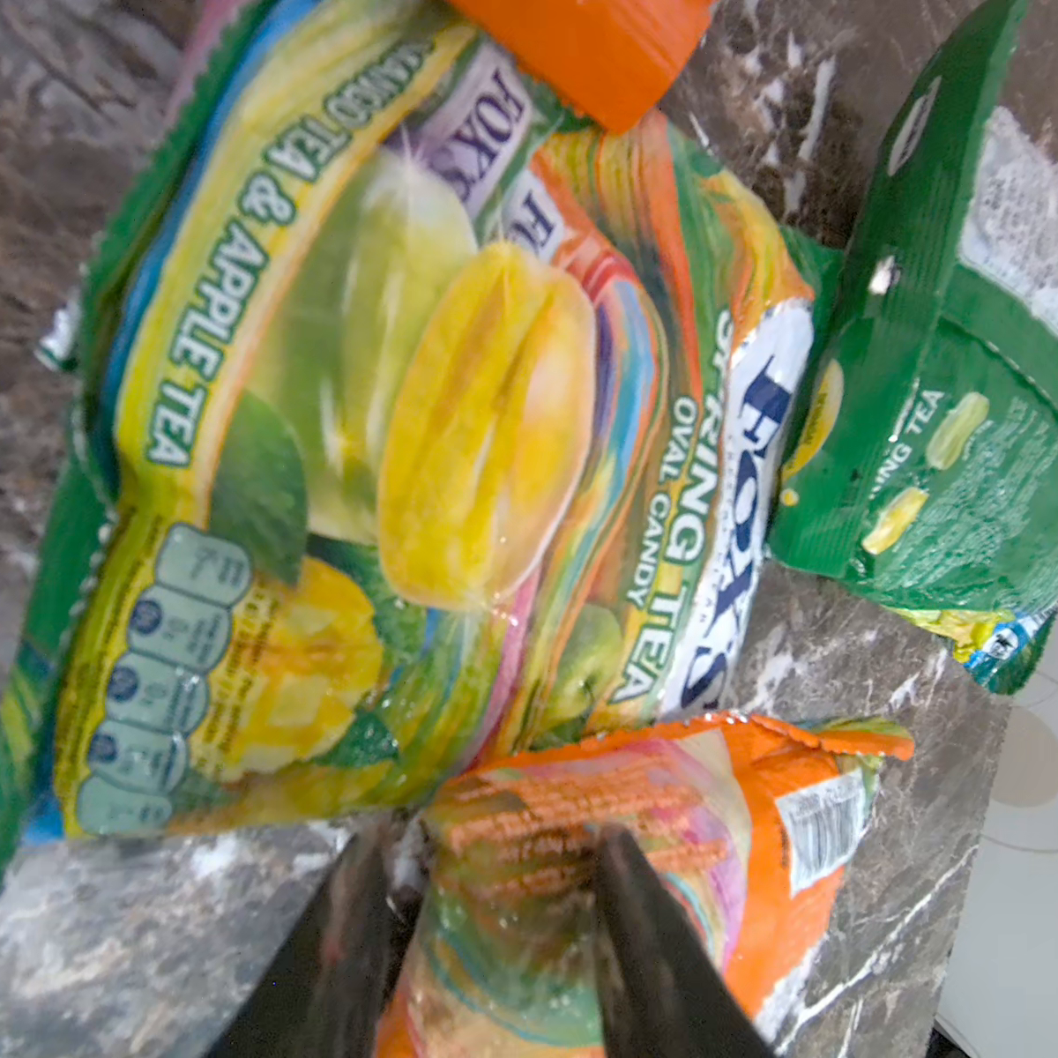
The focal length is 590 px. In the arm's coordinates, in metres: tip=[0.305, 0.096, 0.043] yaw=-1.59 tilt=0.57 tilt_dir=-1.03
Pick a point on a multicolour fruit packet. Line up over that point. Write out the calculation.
Multicolour fruit packet: at (441, 350)
Where the gripper would land: (484, 861)
Error right in the picture ~ -0.005 m
Error up in the picture ~ 0.074 m
Picture right, in the arm's axes = (cos(yaw), sin(yaw)) = (cos(-1.59), sin(-1.59)) = (-0.019, -1.000)
Picture up, in the arm's axes = (-sin(yaw), cos(yaw)) = (1.000, -0.019)
Move = error right * picture right + error up * picture up = -0.005 * (-0.019, -1.000) + 0.074 * (1.000, -0.019) = (0.074, 0.004) m
New position = tip + move = (0.305, 0.096) + (0.074, 0.004) = (0.379, 0.100) m
Length of the move = sqrt(0.074**2 + 0.004**2) = 0.074 m
Lined up before moving (within 0.02 m)? 0.074 >= 0.02, so no
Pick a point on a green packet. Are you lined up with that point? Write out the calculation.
Green packet: at (981, 354)
Where the gripper would land: (484, 861)
Error right in the picture ~ 0.129 m
Error up in the picture ~ 0.077 m
Picture right, in the arm's axes = (cos(yaw), sin(yaw)) = (cos(-1.59), sin(-1.59)) = (-0.019, -1.000)
Picture up, in the arm's axes = (-sin(yaw), cos(yaw)) = (1.000, -0.019)
Move = error right * picture right + error up * picture up = 0.129 * (-0.019, -1.000) + 0.077 * (1.000, -0.019) = (0.075, -0.130) m
New position = tip + move = (0.305, 0.096) + (0.075, -0.130) = (0.380, -0.034) m
Length of the move = sqrt(0.075**2 + (-0.130)**2) = 0.150 m
Lined up (within 0.02 m)? 0.150 >= 0.02, so no
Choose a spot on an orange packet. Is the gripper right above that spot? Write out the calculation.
Orange packet: at (611, 49)
Where the gripper would land: (484, 861)
Error right in the picture ~ 0.023 m
Error up in the picture ~ 0.114 m
Picture right, in the arm's axes = (cos(yaw), sin(yaw)) = (cos(-1.59), sin(-1.59)) = (-0.019, -1.000)
Picture up, in the arm's axes = (-sin(yaw), cos(yaw)) = (1.000, -0.019)
Move = error right * picture right + error up * picture up = 0.023 * (-0.019, -1.000) + 0.114 * (1.000, -0.019) = (0.114, -0.025) m
New position = tip + move = (0.305, 0.096) + (0.114, -0.025) = (0.419, 0.071) m
Length of the move = sqrt(0.114**2 + (-0.025)**2) = 0.117 m
Lined up (within 0.02 m)? 0.117 >= 0.02, so no
